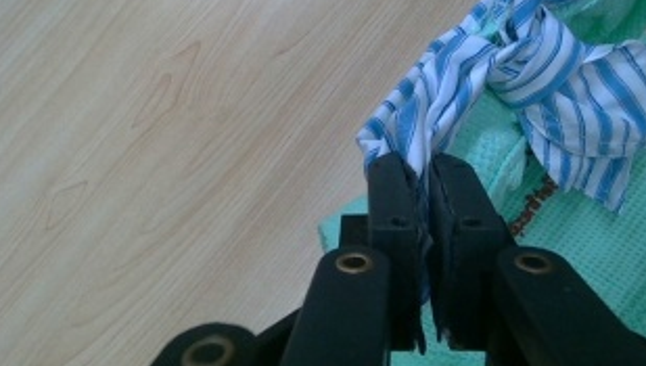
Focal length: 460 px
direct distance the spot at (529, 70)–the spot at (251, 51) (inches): 7.4
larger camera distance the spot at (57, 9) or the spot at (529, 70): spot at (57, 9)
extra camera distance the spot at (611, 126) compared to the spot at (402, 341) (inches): 1.1
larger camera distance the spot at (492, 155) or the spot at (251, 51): spot at (251, 51)
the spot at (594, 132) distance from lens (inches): 4.3
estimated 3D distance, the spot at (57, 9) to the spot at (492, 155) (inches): 12.2
